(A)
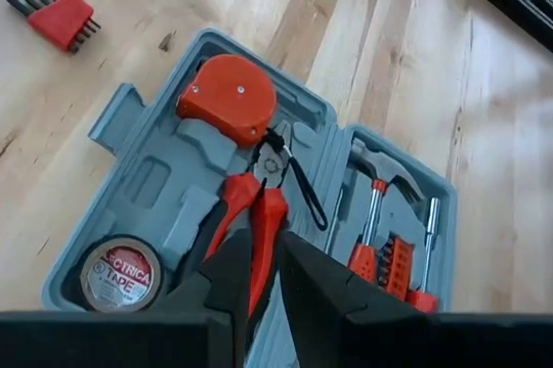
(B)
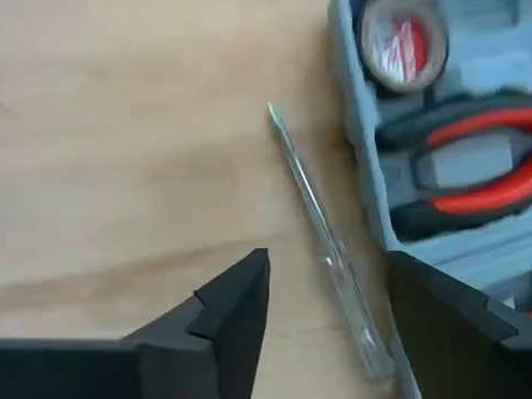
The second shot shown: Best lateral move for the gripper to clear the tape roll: left.
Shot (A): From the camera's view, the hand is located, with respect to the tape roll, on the right.
